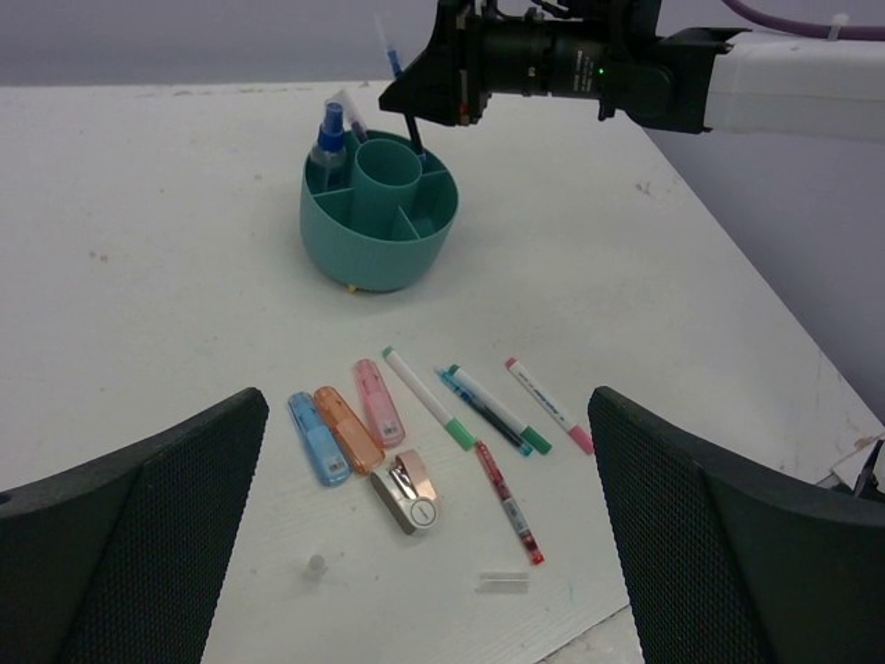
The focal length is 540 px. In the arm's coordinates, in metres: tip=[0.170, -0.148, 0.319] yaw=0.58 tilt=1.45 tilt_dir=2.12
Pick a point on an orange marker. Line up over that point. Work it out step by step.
Orange marker: pixel (357, 443)
Where the gripper would land: (321, 603)
Error right in the image ~ 0.014 m
Error up in the image ~ 0.121 m
Image right, in the arm's axes = (cos(yaw), sin(yaw)) = (cos(0.58), sin(0.58)) = (0.836, 0.548)
Image up, in the arm's axes = (-sin(yaw), cos(yaw)) = (-0.548, 0.836)
Move = error right * image right + error up * image up = 0.014 * (0.836, 0.548) + 0.121 * (-0.548, 0.836) = (-0.055, 0.109) m
New position = tip + move = (0.170, -0.148) + (-0.055, 0.109) = (0.115, -0.039) m
Distance to move = sqrt((-0.055)**2 + 0.109**2) = 0.122 m
Lined up already (within 0.02 m)? 0.122 >= 0.02, so no
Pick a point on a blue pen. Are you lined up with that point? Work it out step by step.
Blue pen: pixel (329, 464)
Where the gripper would land: (321, 603)
Error right in the image ~ -0.007 m
Error up in the image ~ 0.100 m
Image right, in the arm's axes = (cos(yaw), sin(yaw)) = (cos(0.58), sin(0.58)) = (0.836, 0.548)
Image up, in the arm's axes = (-sin(yaw), cos(yaw)) = (-0.548, 0.836)
Move = error right * image right + error up * image up = -0.007 * (0.836, 0.548) + 0.100 * (-0.548, 0.836) = (-0.061, 0.080) m
New position = tip + move = (0.170, -0.148) + (-0.061, 0.080) = (0.109, -0.068) m
Distance to move = sqrt((-0.061)**2 + 0.080**2) = 0.101 m
Lined up (within 0.02 m)? 0.101 >= 0.02, so no
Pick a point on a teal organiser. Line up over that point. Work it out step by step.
Teal organiser: pixel (401, 222)
Where the gripper would land: (321, 603)
Error right in the image ~ 0.026 m
Error up in the image ~ 0.307 m
Image right, in the arm's axes = (cos(yaw), sin(yaw)) = (cos(0.58), sin(0.58)) = (0.836, 0.548)
Image up, in the arm's axes = (-sin(yaw), cos(yaw)) = (-0.548, 0.836)
Move = error right * image right + error up * image up = 0.026 * (0.836, 0.548) + 0.307 * (-0.548, 0.836) = (-0.146, 0.271) m
New position = tip + move = (0.170, -0.148) + (-0.146, 0.271) = (0.024, 0.123) m
Distance to move = sqrt((-0.146)**2 + 0.271**2) = 0.308 m
Lined up already (within 0.02 m)? 0.308 >= 0.02, so no
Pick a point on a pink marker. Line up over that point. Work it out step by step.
Pink marker: pixel (575, 432)
Where the gripper would land: (321, 603)
Error right in the image ~ 0.226 m
Error up in the image ~ 0.160 m
Image right, in the arm's axes = (cos(yaw), sin(yaw)) = (cos(0.58), sin(0.58)) = (0.836, 0.548)
Image up, in the arm's axes = (-sin(yaw), cos(yaw)) = (-0.548, 0.836)
Move = error right * image right + error up * image up = 0.226 * (0.836, 0.548) + 0.160 * (-0.548, 0.836) = (0.101, 0.258) m
New position = tip + move = (0.170, -0.148) + (0.101, 0.258) = (0.271, 0.110) m
Distance to move = sqrt(0.101**2 + 0.258**2) = 0.277 m
Lined up already (within 0.02 m)? 0.277 >= 0.02, so no
